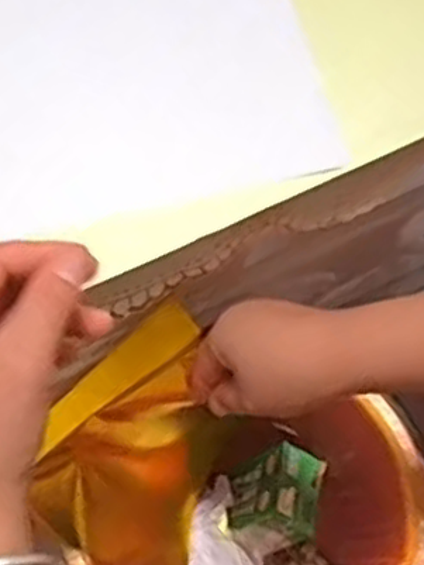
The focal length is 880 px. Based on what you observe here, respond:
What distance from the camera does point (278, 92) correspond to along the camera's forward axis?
1.721 ft

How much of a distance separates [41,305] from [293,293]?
40.4cm

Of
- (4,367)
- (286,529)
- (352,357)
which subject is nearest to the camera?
(4,367)

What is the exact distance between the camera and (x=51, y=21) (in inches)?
20.74

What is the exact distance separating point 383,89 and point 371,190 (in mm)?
60

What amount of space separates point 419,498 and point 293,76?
314 mm

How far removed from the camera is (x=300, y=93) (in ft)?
1.702

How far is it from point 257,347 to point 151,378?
124 mm

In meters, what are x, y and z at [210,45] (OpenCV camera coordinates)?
(-0.001, -0.146, 0.532)

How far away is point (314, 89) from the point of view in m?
0.515

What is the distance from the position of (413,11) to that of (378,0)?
0.023 meters

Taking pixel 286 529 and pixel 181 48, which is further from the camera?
pixel 286 529

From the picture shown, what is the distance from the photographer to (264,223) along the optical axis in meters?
0.503

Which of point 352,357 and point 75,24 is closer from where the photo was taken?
point 352,357

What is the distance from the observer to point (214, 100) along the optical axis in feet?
1.752

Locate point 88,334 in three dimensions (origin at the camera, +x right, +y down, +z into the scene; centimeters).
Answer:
(-5.7, 2.3, 40.2)

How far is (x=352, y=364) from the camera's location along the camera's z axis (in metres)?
0.464

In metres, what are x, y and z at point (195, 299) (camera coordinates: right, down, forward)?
(-0.013, 0.013, 0.693)

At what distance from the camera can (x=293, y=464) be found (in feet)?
2.299

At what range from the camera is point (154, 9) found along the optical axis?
0.533 metres

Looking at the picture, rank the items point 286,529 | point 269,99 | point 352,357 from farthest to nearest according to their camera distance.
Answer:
point 286,529 → point 269,99 → point 352,357

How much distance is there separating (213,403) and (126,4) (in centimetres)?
25.1

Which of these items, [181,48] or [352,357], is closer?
[352,357]
